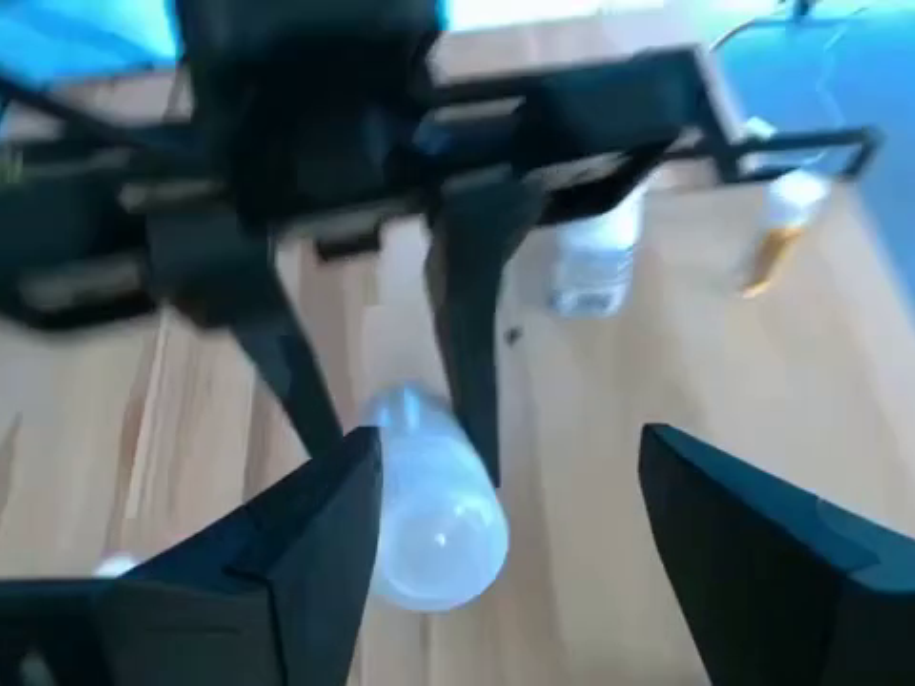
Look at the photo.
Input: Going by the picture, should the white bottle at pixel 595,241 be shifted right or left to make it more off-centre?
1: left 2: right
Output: 2
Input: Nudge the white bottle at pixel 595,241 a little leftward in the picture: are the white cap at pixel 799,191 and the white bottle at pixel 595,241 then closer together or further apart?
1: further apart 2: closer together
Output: 1
